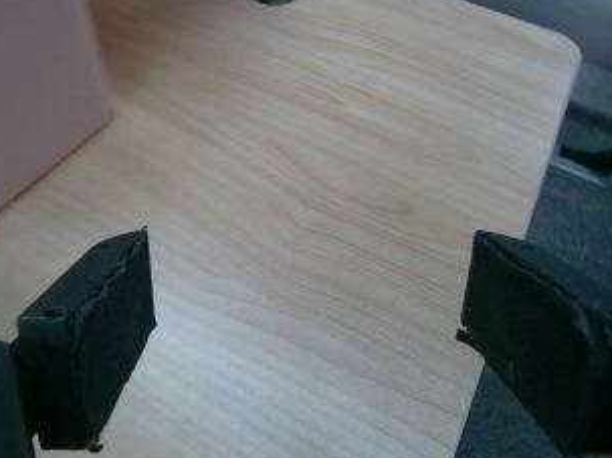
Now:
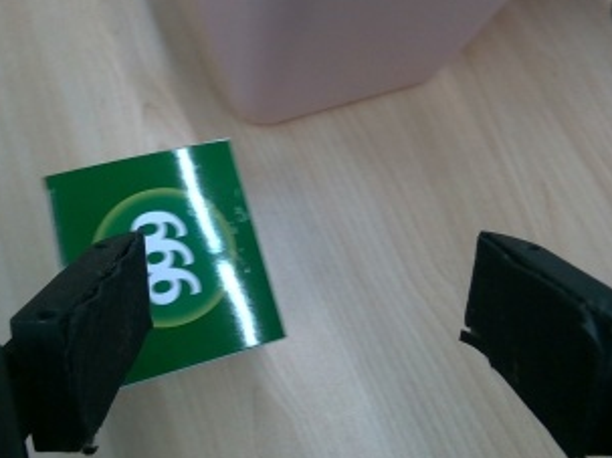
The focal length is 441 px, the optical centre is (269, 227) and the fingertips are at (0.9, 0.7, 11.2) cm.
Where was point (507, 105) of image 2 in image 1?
[199, 99]
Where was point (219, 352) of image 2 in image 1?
out of view
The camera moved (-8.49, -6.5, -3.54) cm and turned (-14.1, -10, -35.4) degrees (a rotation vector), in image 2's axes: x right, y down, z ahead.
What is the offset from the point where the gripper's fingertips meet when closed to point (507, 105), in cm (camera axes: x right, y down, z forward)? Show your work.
In image 1: (199, 99)
Lens distortion: small
With the camera's turn undone = (199, 99) rotated by (14.1, 10, 35.4) degrees = (401, -20)
Parallax in y = -20 - 105 = -125 px
Pixels from centre = -20 - 227 = -247 px
Depth = (focal length * move down - pixels from centre * move ahead) / parallax = (441 * (-6.5) - (-247) * (-3.54)) / (-125) = (-2866.5 - 874.38) / (-125) = -3740.88 / (-125) = 29.9 cm
Right of the camera ≈ 16.3 cm
Down from the camera ≈ -8.3 cm
Offset = (right, down, depth) - fingertips = (16.3, -8.3, 29.9) - (0.9, 0.7, 11.2) = (15.4, -9.0, 18.7) cm
Between the fingers? no
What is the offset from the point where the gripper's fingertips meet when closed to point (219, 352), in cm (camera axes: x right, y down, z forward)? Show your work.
In image 1: out of view, so can't triangulate
Depth by eye ≈ 16.2 cm
Right of the camera = (x - centre x) * depth / focal length = (219 - 269) * 16.2 / 441 = -1.8 cm
Down from the camera = (y - centre y) * depth / focal length = (352 - 227) * 16.2 / 441 = 4.6 cm
Offset = (right, down, depth) - fingertips = (-1.8, 4.6, 16.2) - (0.9, 0.7, 11.2) = (-2.7, 3.9, 5.0) cm
Between the fingers? no
